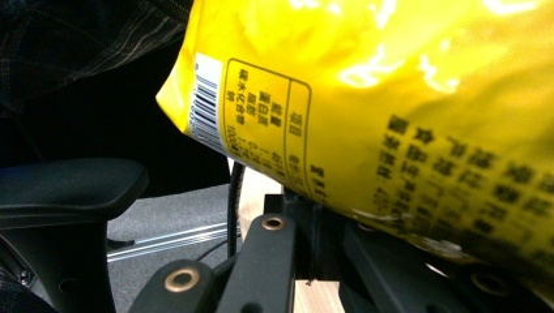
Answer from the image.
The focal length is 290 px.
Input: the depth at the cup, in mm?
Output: Not in this picture.
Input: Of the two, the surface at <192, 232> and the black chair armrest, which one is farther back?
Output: The surface at <192, 232>.
